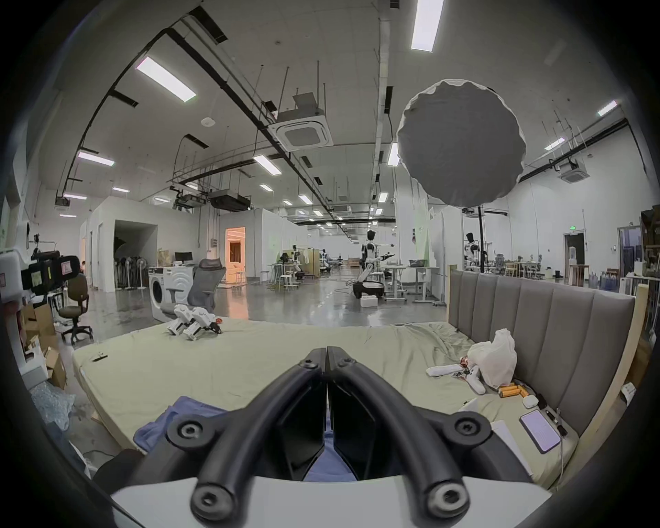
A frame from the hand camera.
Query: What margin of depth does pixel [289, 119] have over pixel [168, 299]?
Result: approximately 0.69 m
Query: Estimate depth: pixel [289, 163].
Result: approximately 4.88 m
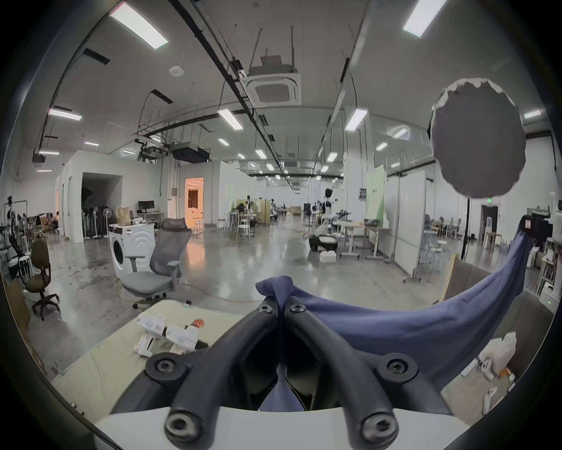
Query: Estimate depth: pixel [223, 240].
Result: approximately 4.91 m
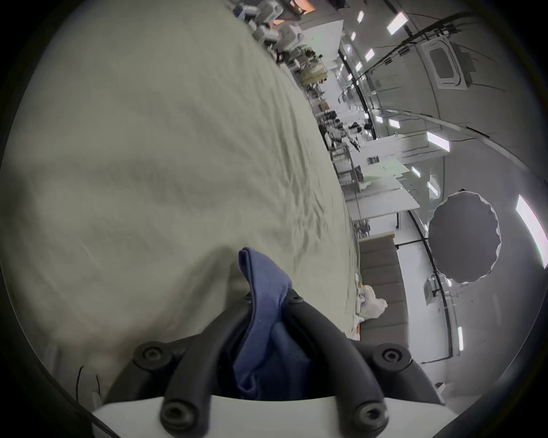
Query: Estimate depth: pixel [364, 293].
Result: approximately 0.83 m
